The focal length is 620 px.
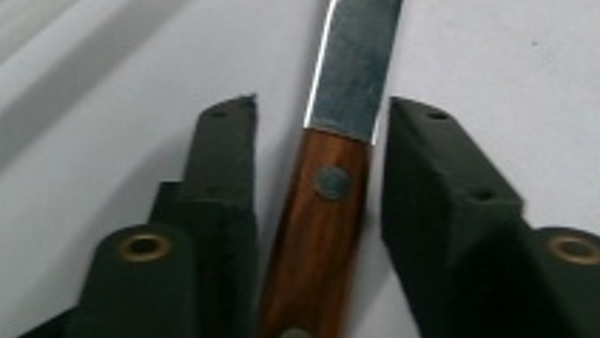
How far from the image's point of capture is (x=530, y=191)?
0.396ft

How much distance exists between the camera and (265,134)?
4.31 inches

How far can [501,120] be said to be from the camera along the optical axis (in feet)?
0.411

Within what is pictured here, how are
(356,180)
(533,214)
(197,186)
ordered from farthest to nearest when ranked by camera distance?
(533,214) > (356,180) > (197,186)

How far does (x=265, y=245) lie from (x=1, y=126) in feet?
0.186

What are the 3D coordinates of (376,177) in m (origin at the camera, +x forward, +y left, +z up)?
(0.102, -0.012, -0.001)

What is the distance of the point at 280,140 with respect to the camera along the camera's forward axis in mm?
104

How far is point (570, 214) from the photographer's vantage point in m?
0.120

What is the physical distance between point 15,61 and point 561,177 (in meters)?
0.109

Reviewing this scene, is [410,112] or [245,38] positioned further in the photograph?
[245,38]

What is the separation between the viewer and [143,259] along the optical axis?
0.217 feet

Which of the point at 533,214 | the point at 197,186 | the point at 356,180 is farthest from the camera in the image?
the point at 533,214

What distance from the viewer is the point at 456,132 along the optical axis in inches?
3.45

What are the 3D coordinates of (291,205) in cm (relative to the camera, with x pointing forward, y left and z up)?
(9.6, 0.1, -0.5)

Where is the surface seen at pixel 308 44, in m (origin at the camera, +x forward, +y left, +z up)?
(0.126, -0.002, 0.026)

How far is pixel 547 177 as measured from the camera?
12.2cm

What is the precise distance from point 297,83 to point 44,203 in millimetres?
52

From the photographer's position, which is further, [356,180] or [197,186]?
[356,180]

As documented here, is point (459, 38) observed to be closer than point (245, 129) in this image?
No

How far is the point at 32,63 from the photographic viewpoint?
0.117 metres
